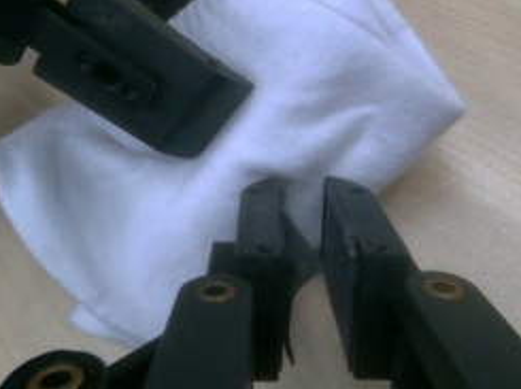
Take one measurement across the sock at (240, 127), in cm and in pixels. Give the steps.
Actual size ~ 9.8 cm
Endpoints: (41, 261), (403, 19)
Size in the image = sqrt((403 - 41)**2 + (261 - 19)**2) = 435 px
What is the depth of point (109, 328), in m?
0.106
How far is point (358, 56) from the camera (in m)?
0.093
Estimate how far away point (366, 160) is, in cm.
9.8
